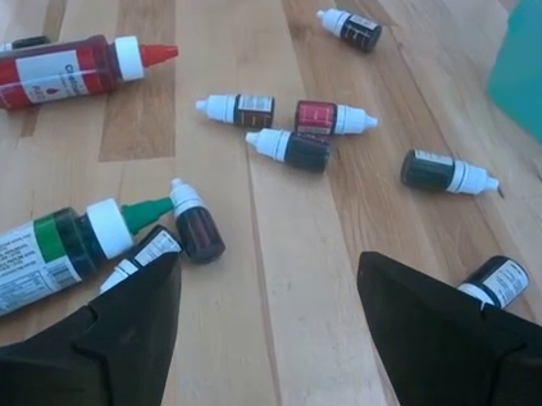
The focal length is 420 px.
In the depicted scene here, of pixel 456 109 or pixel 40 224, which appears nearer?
pixel 40 224

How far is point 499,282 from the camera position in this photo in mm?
195

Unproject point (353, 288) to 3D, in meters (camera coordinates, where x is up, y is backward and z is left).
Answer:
(-0.042, -0.207, -0.039)

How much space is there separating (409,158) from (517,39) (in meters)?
0.097

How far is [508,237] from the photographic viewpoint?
9.01 inches

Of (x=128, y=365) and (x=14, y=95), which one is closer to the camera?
(x=128, y=365)

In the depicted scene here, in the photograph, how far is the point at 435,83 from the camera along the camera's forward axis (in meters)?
0.294

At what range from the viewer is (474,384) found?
0.066 metres

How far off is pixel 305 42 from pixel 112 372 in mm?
295

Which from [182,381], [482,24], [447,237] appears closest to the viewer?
[182,381]

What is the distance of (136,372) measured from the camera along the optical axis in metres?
0.071

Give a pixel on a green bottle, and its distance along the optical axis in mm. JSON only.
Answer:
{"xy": [12, 264], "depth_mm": 168}

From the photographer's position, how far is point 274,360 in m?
0.186

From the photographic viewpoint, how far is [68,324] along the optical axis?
0.214 feet

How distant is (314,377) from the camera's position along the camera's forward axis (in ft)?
0.602

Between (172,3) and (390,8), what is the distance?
178 mm

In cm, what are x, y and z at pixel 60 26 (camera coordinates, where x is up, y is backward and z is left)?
(14.1, -31.2, 16.7)

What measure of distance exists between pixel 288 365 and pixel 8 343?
0.128 meters

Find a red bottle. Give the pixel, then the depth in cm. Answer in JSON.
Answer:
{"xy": [63, 72], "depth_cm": 24.5}
